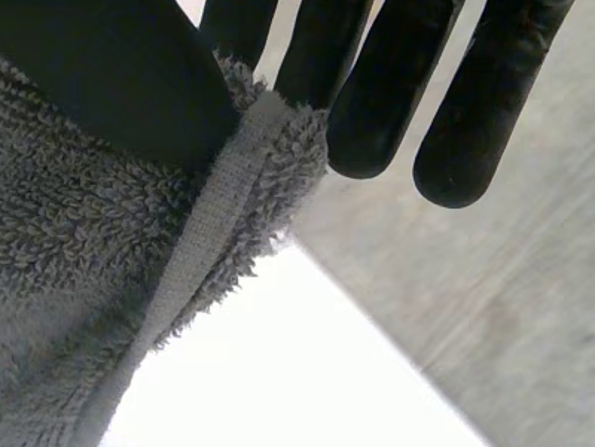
camera distance: the surface at (390,240) less than the surface at (560,51)?
No.
What is the depth value of the surface at (269,404), in cm? Reply in plain English.
Roughly 46.6 cm from the viewpoint.
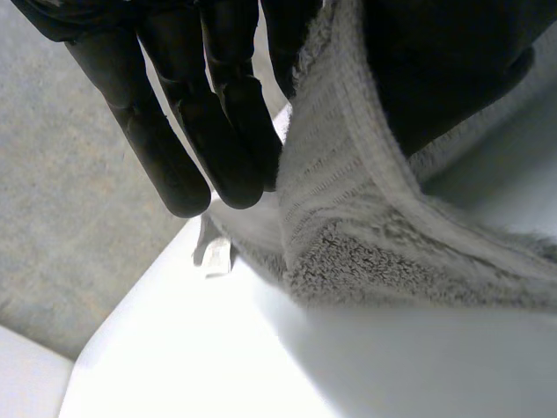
What is the depth value of the surface at (3,106), in cm? Reply in plain English.
Roughly 50.5 cm from the viewpoint.
